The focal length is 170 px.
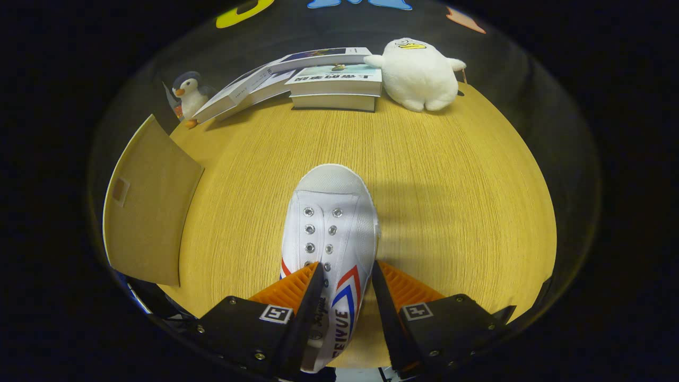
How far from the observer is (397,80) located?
0.750 feet

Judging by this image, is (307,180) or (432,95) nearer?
(307,180)

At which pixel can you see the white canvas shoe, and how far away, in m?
(330, 233), 0.140 m

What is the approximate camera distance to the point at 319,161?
0.233 m

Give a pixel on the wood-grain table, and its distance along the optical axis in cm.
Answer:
[451,201], 18.3 cm

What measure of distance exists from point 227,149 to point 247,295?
0.970 ft

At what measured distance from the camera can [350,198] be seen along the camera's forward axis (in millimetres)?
151

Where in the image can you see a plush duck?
(418, 74)

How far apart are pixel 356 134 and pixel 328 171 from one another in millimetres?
118

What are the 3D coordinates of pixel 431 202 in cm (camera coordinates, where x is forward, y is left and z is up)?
(18.6, -10.2, -0.7)

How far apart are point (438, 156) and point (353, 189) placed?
14.9 cm

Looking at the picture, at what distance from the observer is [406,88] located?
0.767 feet

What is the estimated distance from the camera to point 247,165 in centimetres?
24.8

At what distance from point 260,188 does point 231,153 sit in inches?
5.33

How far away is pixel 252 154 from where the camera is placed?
0.258m

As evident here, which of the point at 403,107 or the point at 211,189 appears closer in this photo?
the point at 211,189

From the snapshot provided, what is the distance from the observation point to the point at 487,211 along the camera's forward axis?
0.552 feet

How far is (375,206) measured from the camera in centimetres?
19.3

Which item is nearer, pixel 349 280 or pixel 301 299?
pixel 301 299

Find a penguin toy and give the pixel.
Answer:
(188,95)

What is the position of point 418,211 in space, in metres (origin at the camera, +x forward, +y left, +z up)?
(0.184, -0.083, -0.018)
